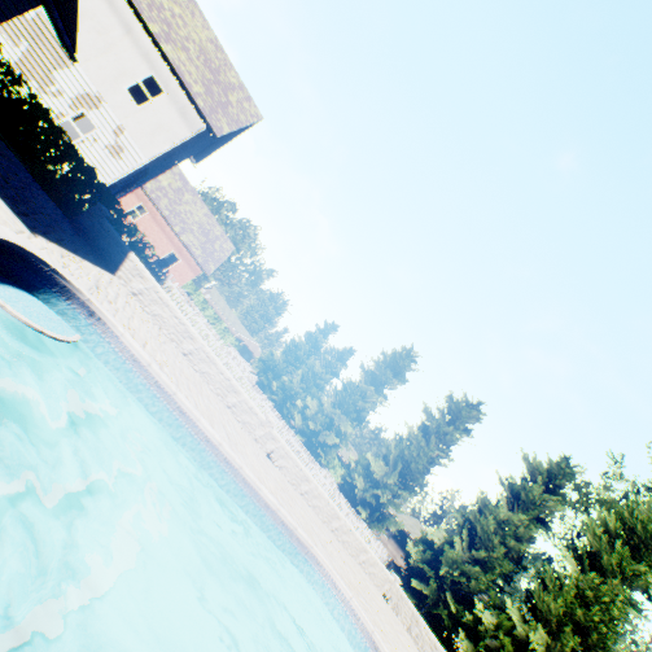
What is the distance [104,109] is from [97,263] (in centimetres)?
1146

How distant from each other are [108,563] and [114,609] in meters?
0.72

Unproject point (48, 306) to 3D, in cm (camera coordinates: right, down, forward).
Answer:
(-505, -36, 774)

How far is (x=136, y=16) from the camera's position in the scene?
18.1m

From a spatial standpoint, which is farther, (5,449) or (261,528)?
(261,528)

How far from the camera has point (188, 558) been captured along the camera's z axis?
33.6 ft

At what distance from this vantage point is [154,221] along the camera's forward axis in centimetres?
3856

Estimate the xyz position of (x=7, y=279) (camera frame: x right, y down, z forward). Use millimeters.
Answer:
(-5168, -767, 6885)

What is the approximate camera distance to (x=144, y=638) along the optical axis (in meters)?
7.39

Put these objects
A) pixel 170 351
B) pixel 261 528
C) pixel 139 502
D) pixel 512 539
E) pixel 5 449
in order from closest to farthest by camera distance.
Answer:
pixel 5 449 < pixel 139 502 < pixel 261 528 < pixel 170 351 < pixel 512 539

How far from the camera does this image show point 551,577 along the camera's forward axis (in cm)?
1825

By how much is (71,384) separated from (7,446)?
7.30ft

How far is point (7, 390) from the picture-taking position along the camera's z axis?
6.22 metres

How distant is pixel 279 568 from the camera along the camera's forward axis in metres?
11.3

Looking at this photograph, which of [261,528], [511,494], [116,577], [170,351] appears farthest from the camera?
[511,494]

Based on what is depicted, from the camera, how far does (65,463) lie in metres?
7.31

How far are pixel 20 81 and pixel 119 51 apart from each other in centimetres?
671

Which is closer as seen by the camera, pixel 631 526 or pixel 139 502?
pixel 139 502

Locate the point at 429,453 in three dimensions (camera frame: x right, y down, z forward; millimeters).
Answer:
(6642, 8048, 26477)

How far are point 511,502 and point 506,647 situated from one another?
26.0ft

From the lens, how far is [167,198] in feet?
130

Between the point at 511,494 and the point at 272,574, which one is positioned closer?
the point at 272,574

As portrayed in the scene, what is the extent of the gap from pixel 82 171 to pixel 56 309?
9.27 meters
